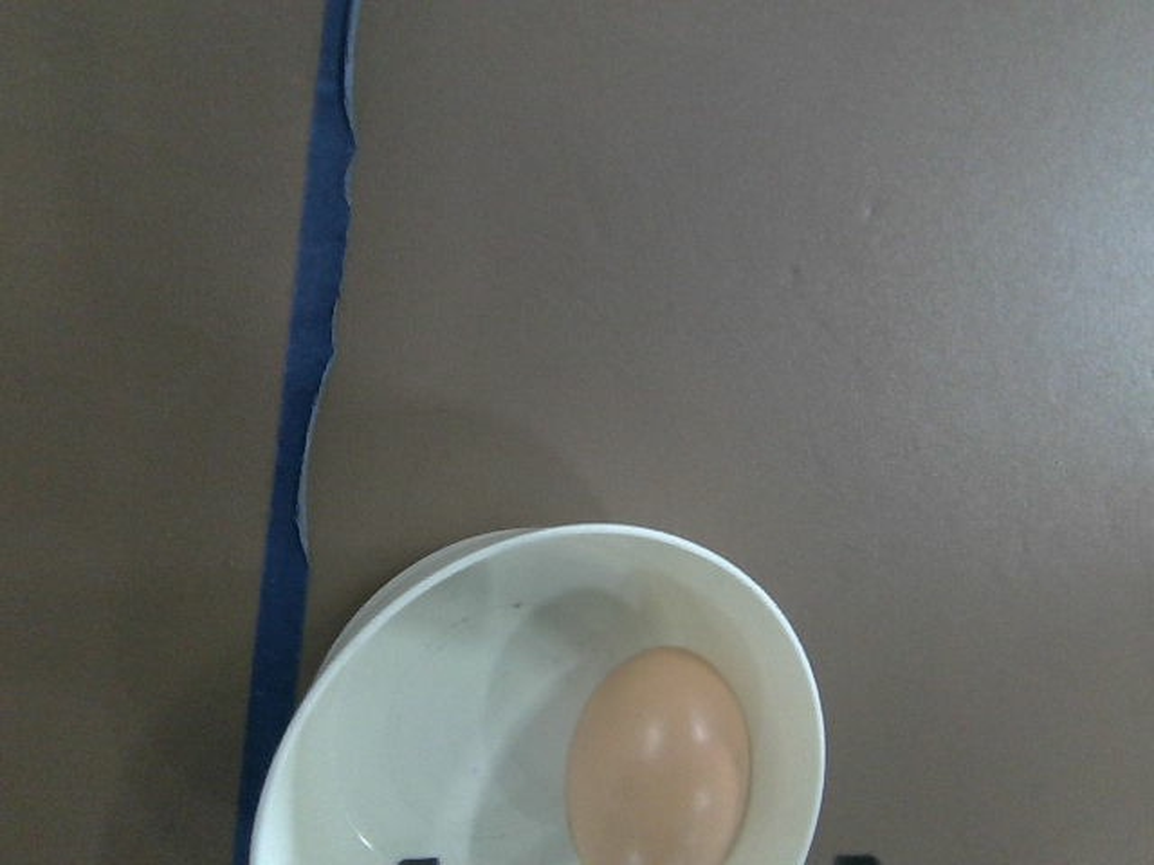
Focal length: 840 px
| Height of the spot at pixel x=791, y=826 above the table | 3.7 cm |
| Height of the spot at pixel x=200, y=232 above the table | 0.0 cm |
